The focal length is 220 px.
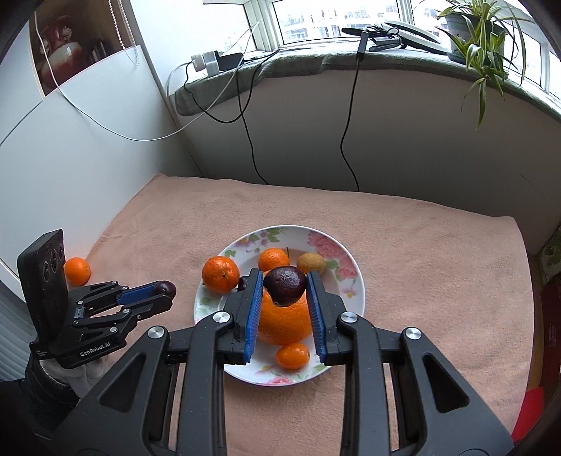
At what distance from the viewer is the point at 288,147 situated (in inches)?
17.95

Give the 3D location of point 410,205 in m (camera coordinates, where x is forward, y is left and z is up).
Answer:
(0.272, -0.185, 0.023)

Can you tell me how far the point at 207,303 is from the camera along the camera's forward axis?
0.725ft

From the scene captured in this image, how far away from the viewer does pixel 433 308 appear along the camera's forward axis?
175 mm

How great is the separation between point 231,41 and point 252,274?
1.073m

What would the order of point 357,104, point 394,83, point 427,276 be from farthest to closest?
point 357,104, point 394,83, point 427,276

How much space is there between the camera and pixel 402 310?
186 millimetres

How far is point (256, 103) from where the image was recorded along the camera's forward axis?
40.6 centimetres

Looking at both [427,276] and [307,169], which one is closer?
[427,276]

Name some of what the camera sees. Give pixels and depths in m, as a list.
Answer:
- large orange (284, 324): 0.159 m
- small kumquat (292, 356): 0.151 m
- flowered plate (345, 266): 0.210 m

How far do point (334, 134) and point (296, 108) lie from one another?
0.297 feet

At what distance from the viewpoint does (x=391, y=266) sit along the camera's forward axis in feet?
0.733

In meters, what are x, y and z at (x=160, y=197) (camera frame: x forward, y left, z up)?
(0.453, 0.288, 0.057)

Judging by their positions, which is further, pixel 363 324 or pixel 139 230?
pixel 139 230

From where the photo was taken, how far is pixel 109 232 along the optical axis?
16.30 inches

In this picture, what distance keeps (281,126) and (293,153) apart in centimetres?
6.7

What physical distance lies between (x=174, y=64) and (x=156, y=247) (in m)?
0.548

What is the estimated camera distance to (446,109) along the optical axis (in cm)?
25.2
